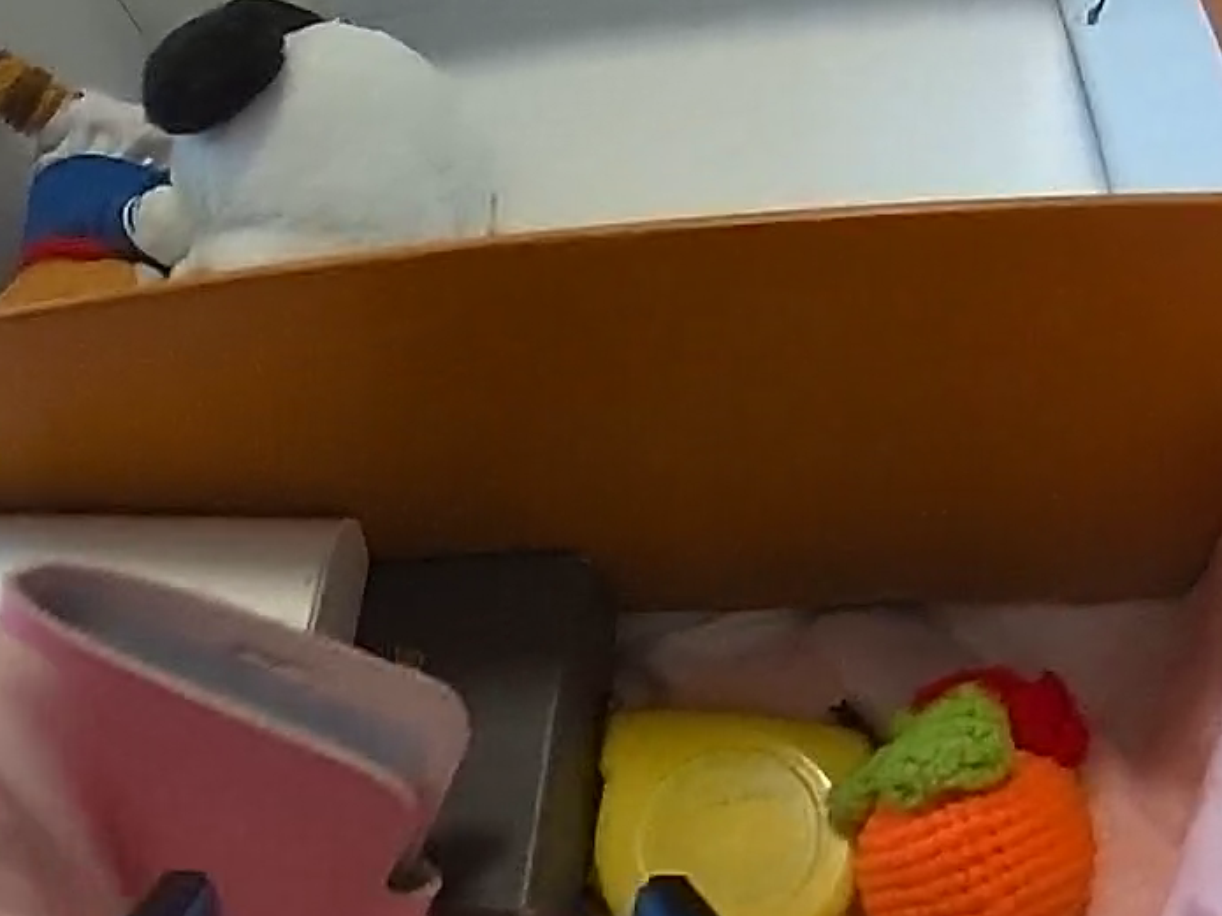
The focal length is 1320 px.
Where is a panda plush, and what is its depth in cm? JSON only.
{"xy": [310, 132], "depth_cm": 25.8}
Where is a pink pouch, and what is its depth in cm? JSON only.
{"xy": [222, 742], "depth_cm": 18.5}
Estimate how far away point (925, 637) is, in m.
0.247
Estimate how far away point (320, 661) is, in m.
0.191
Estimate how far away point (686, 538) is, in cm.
23.8
